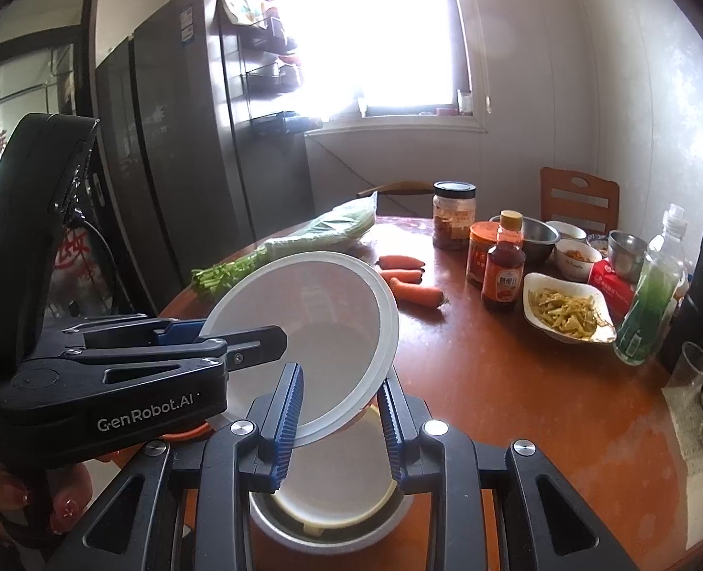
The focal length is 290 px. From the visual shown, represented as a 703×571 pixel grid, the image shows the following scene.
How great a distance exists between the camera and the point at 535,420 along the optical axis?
0.834ft

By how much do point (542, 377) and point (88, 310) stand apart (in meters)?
1.938

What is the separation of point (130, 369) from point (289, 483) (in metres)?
0.195

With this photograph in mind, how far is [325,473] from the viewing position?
0.212m

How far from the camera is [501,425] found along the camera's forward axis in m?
0.259

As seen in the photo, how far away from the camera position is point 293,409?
9.5 centimetres

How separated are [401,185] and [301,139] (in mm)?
555

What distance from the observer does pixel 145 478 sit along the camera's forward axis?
0.161ft

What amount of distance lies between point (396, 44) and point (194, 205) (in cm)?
123.1

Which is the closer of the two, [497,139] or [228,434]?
[228,434]

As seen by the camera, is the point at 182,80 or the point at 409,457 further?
the point at 182,80

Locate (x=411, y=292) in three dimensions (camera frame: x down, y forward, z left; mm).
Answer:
(10, 451, -93)

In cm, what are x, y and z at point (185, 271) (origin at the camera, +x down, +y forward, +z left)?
(-7.4, 124.9, 78.8)

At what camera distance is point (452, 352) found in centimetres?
36.3

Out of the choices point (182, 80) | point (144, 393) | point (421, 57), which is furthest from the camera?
point (421, 57)

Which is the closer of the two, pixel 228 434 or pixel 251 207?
pixel 228 434

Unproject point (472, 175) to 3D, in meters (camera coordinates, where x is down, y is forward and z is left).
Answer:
(-0.537, 1.278, -0.587)

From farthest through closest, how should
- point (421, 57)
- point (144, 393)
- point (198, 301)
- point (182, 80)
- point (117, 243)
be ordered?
point (117, 243)
point (421, 57)
point (182, 80)
point (198, 301)
point (144, 393)

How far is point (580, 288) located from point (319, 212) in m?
1.380

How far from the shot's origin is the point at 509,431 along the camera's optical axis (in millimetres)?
251

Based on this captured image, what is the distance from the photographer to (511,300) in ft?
1.339

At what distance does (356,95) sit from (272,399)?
62.17 inches

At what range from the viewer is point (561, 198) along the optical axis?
3.282ft
